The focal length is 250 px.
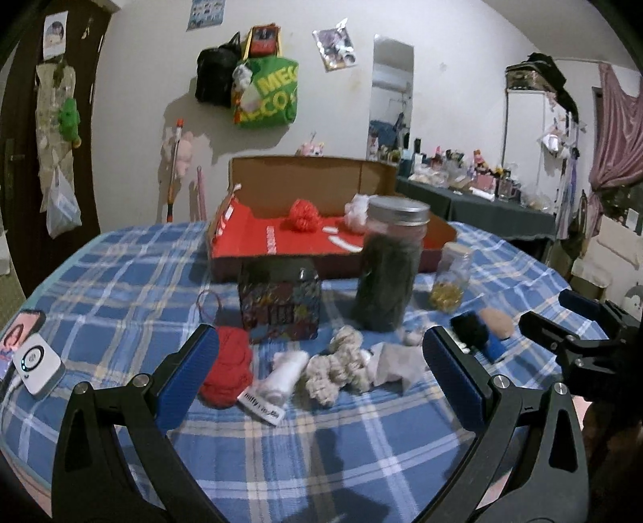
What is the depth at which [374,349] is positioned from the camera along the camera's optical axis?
20.1 cm

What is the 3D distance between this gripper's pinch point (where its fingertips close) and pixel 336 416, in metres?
0.084

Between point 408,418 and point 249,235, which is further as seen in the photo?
point 249,235

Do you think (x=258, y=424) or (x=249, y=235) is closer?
(x=258, y=424)

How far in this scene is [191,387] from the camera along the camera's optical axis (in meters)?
0.076

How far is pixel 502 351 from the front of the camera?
0.627 ft

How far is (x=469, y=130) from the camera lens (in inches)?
57.03

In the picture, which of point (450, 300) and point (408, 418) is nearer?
point (408, 418)

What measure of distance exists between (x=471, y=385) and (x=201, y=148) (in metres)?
1.446

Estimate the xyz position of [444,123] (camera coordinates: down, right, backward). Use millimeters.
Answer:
(-927, 870, -1391)

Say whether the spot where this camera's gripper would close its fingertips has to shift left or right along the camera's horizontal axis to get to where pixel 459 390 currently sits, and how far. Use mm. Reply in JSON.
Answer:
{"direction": "right", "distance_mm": 50}

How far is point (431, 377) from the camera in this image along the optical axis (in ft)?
0.604

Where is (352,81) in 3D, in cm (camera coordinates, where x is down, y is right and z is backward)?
(-101.6, 19.1, -117.2)

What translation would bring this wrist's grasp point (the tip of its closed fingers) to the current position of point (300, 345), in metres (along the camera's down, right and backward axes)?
(0.047, -0.017, -0.088)

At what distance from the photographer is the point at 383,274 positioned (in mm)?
217

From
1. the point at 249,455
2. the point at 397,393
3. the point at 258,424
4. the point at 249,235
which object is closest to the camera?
the point at 249,455

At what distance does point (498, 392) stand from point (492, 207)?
119.1 centimetres

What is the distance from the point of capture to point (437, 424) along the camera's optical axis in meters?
0.140

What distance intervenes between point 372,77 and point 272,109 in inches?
26.29

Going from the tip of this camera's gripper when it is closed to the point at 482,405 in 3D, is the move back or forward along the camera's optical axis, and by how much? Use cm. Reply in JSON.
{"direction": "back", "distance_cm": 7.6}

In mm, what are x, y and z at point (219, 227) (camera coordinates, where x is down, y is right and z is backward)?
(-44, -151, -353)

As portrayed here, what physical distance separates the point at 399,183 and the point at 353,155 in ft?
1.117

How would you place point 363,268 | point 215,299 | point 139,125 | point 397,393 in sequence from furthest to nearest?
point 139,125
point 215,299
point 363,268
point 397,393

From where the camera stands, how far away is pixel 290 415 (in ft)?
0.495

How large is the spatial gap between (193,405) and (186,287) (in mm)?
173

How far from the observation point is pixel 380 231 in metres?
0.206

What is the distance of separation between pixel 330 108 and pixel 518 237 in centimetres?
130.2
